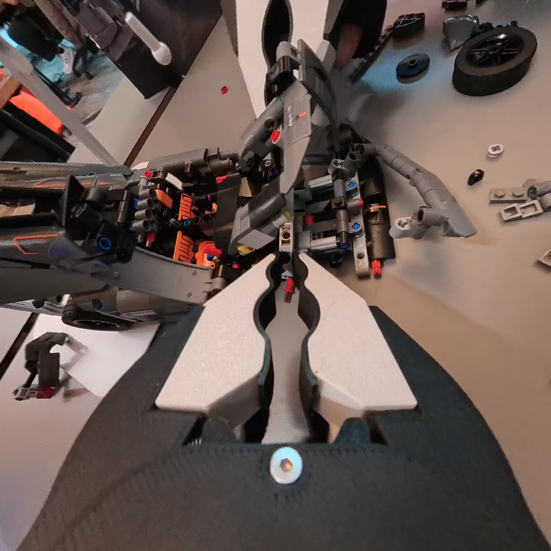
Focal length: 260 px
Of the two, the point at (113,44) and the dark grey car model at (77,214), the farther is the point at (113,44).
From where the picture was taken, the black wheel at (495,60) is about 7 in away.
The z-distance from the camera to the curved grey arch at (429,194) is 5 in.
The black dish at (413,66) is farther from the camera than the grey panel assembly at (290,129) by 3 in.
